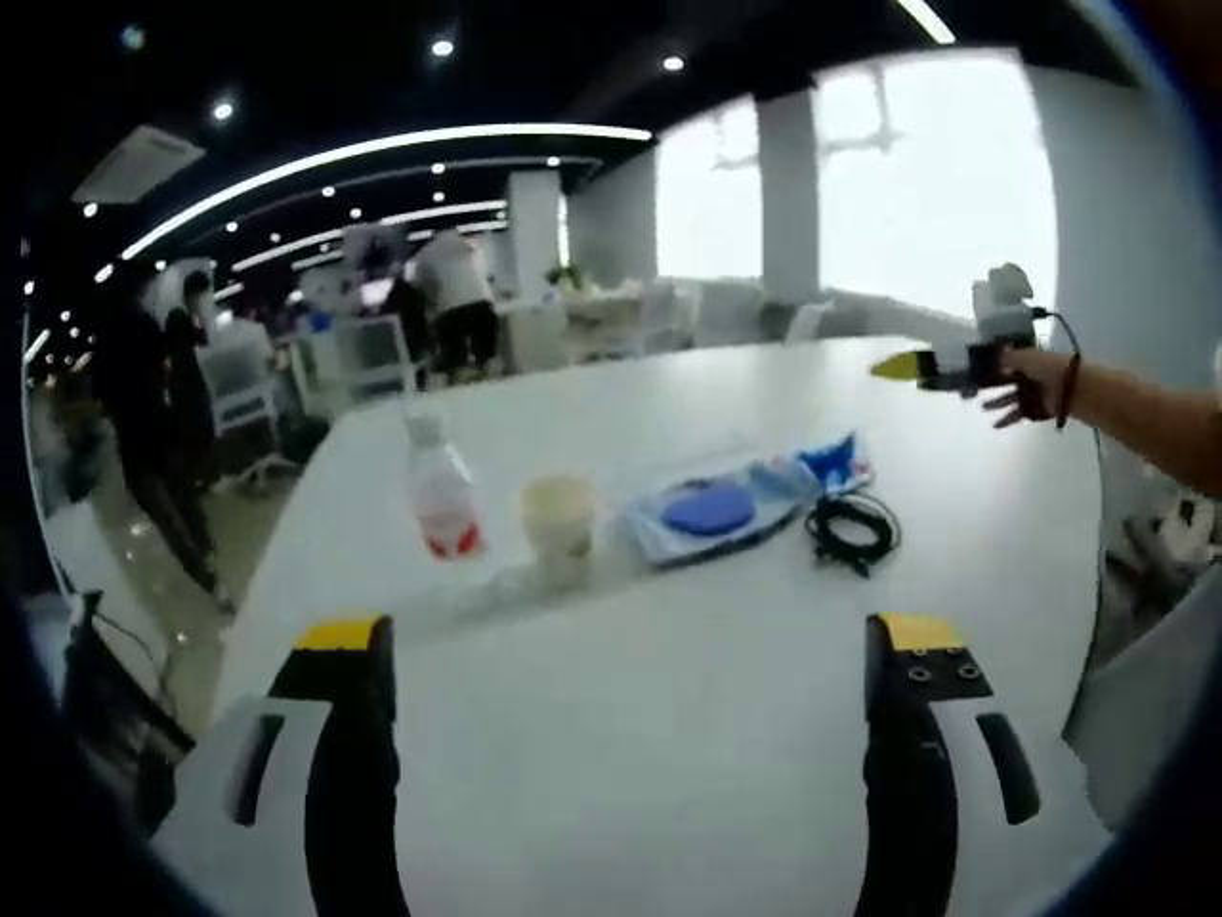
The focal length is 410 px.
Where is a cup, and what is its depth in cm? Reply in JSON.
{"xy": [558, 501], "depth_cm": 34.6}
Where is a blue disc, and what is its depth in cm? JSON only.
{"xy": [707, 511], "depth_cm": 43.5}
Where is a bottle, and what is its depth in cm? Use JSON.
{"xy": [440, 478], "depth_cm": 27.6}
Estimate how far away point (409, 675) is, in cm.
25.0
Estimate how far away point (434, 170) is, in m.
3.71
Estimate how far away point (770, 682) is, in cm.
24.6
